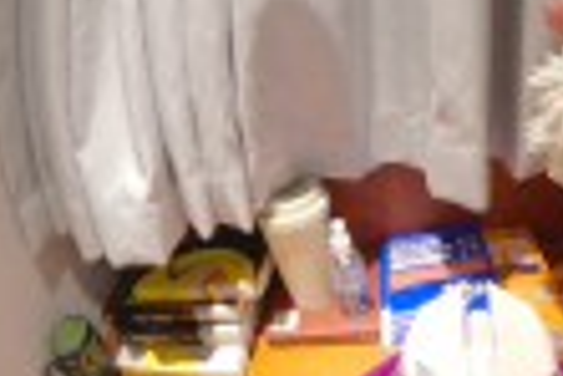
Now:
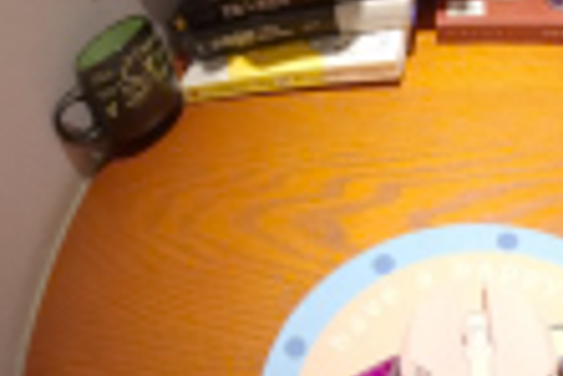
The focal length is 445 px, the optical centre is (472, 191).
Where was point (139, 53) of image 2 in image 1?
[89, 351]
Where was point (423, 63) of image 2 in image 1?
[260, 365]
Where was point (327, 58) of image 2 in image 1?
[198, 364]
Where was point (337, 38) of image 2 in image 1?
[203, 348]
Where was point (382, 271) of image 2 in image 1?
out of view
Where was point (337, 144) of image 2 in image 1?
out of view
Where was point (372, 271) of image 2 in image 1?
out of view
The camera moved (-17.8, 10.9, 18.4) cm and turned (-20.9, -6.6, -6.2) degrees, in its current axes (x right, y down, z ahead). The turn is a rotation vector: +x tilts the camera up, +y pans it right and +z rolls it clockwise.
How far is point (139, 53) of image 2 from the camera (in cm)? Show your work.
Match in image 1: (89, 351)
Lens distortion: too large to triangulate
Depth by eye ~ 26.5 cm
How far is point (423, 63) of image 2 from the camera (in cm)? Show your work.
Match in image 1: (260, 365)
Lens distortion: too large to triangulate
Depth by eye ~ 36.5 cm
